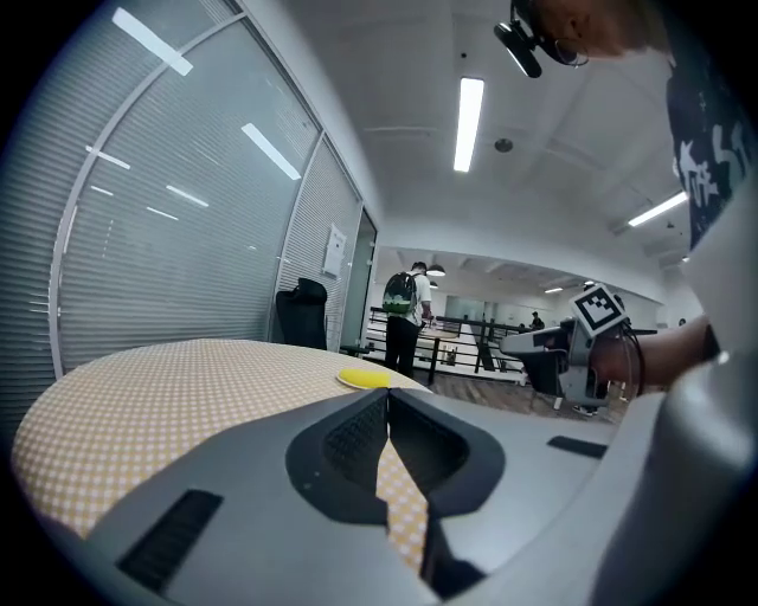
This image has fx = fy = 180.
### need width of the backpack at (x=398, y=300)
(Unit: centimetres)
34.0 centimetres

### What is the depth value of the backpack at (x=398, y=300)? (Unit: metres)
1.856 metres

